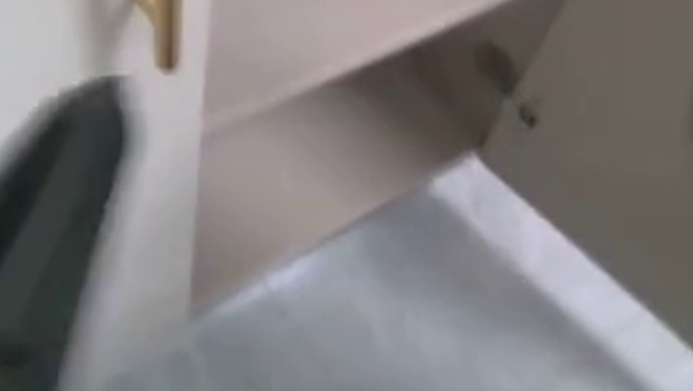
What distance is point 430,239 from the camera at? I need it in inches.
about 39.1 inches
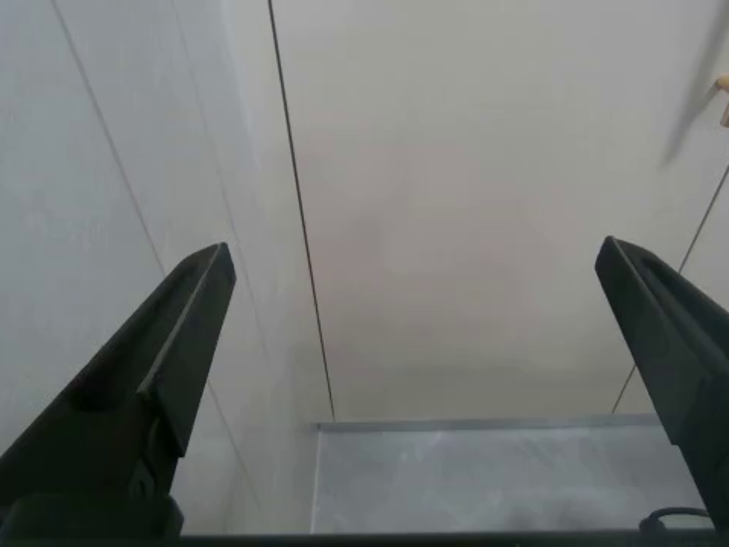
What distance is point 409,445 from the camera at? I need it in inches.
about 31.2 inches
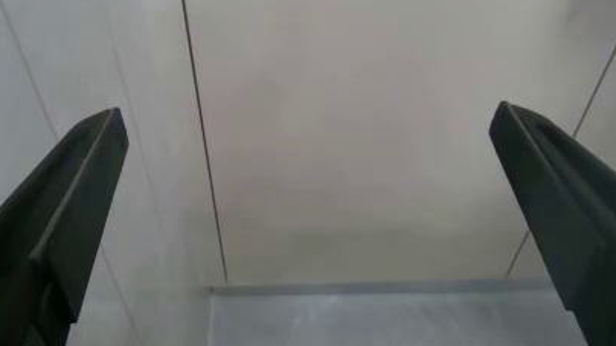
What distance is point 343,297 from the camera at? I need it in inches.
about 32.7 inches
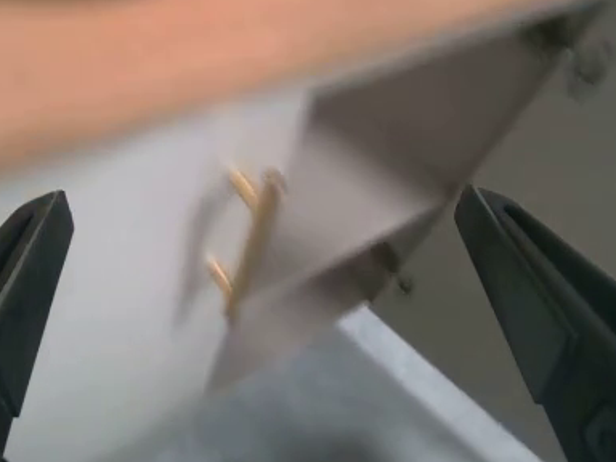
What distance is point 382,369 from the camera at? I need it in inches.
about 41.1 inches
